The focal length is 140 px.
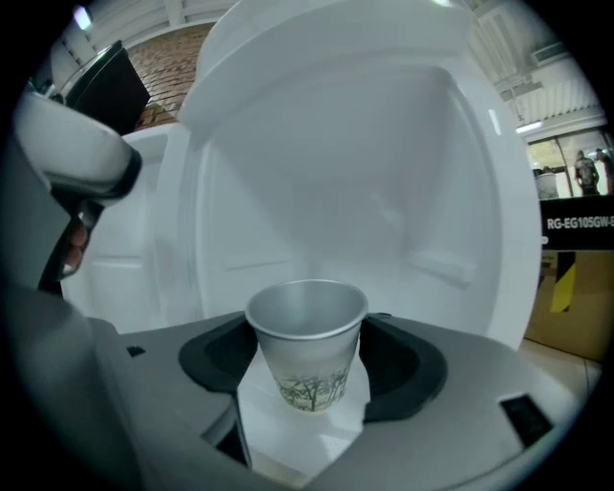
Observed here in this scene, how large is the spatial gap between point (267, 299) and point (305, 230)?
18.0 cm

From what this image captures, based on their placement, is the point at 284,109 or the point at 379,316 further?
the point at 284,109

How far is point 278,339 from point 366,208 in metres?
0.228

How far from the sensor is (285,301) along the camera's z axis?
98 mm

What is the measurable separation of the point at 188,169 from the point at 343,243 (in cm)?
24.1

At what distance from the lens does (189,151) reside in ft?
0.379

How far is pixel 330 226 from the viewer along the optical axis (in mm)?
249

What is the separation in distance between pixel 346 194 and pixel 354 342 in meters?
0.222

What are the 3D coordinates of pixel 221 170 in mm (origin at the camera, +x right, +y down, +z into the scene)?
(-99, -82, 141)

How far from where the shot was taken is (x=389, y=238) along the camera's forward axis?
0.218 metres

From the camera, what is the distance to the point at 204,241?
133 mm

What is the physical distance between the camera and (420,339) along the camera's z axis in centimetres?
4.4

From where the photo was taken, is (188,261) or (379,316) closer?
(379,316)

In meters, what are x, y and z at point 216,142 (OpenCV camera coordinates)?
(-0.104, -0.114, 0.129)

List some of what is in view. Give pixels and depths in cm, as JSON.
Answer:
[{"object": "cup", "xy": [310, 361], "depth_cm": 5.8}]

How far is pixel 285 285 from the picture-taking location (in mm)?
98

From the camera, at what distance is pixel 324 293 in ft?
0.323
